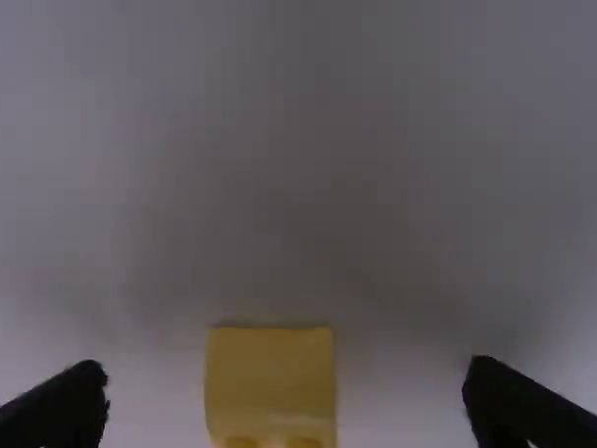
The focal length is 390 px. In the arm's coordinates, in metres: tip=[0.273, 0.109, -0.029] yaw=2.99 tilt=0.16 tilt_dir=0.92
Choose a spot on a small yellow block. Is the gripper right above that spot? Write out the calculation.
Small yellow block: pixel (271, 377)
Where the gripper would land: (287, 380)
Error right in the image ≈ -0.003 m
Error up in the image ≈ 0.002 m
Image right, in the arm's axes = (cos(yaw), sin(yaw)) = (cos(2.99), sin(2.99)) = (-0.989, 0.151)
Image up, in the arm's axes = (-sin(yaw), cos(yaw)) = (-0.151, -0.989)
Move = error right · image right + error up · image up = -0.003 · (-0.989, 0.151) + 0.002 · (-0.151, -0.989) = (0.003, -0.002) m
Goal = tip + move = (0.273, 0.109) + (0.003, -0.002) = (0.276, 0.107) m
Distance to move = √(0.003² + (-0.002)²) = 0.004 m
Lined up (within 0.02 m)? 0.004 < 0.02, so yes
